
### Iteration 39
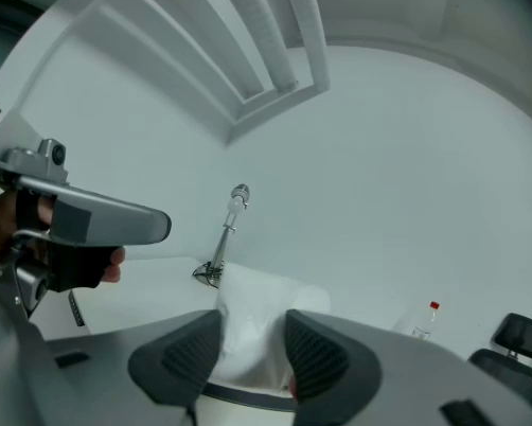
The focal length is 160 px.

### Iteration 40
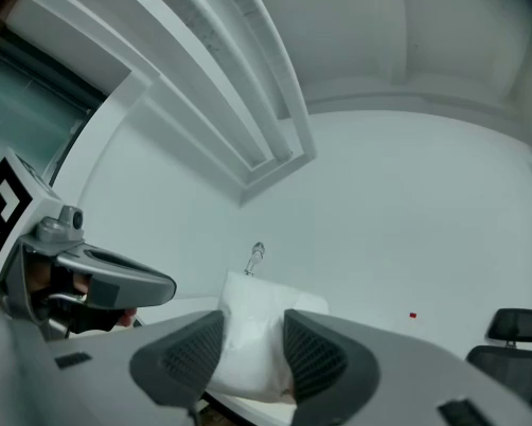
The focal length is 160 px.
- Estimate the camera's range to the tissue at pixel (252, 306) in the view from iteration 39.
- 10.4 cm
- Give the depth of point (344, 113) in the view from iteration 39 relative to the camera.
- 70.4 cm
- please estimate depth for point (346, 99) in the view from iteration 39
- 71.2 cm
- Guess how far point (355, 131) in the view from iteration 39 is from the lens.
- 66.9 cm
